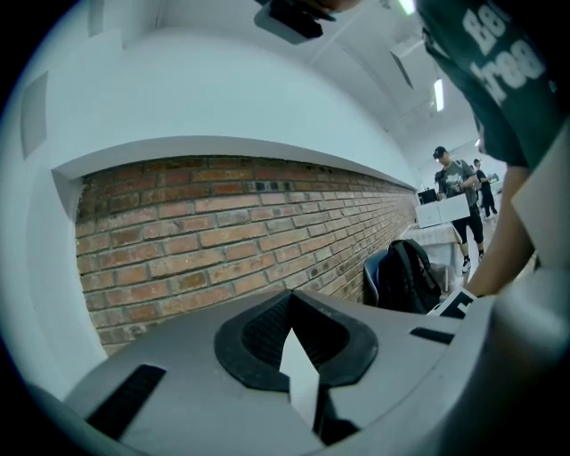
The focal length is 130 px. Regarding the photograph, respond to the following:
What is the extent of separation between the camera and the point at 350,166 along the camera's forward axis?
808 millimetres

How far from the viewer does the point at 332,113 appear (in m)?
0.793

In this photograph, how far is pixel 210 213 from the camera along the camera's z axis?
420 mm

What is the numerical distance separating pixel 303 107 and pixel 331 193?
531 millimetres

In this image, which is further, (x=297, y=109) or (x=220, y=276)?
(x=297, y=109)

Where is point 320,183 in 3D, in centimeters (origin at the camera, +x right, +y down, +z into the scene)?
(18.9, -24.7, 73.7)

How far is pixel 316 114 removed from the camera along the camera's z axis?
659mm

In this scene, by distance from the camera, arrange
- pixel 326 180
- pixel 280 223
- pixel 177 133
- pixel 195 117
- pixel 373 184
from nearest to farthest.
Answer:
pixel 177 133, pixel 195 117, pixel 280 223, pixel 326 180, pixel 373 184

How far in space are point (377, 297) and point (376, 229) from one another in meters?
0.581

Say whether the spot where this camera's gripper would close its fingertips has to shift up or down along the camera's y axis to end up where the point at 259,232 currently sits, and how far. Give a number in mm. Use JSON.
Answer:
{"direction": "up", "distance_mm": 35}

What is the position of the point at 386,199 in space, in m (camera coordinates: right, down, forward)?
(1.116, -0.316, 1.305)

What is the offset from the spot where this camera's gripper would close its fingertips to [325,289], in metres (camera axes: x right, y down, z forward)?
(0.174, 0.240, 0.481)

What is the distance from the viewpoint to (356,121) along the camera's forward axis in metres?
1.064

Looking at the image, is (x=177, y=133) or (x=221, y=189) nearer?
(x=177, y=133)

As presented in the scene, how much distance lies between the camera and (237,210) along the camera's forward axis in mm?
469

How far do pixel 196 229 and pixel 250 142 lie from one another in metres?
0.342

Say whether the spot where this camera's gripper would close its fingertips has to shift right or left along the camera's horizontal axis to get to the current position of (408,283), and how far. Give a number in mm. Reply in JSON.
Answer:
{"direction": "right", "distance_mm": 595}

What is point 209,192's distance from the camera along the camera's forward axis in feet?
1.413

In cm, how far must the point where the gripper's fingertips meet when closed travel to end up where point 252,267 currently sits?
37.4

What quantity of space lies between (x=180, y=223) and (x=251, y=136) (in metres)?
0.365

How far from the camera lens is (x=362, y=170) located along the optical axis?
3.004 ft

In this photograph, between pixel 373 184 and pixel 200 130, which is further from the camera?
pixel 373 184

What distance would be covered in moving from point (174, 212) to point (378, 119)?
3.635 meters

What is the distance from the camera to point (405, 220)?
5.425 ft

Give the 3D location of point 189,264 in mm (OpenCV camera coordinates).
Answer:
(-299, 114, 353)

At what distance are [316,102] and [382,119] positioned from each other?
8.854 ft

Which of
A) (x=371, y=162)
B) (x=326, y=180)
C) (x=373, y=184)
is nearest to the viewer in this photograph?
(x=326, y=180)
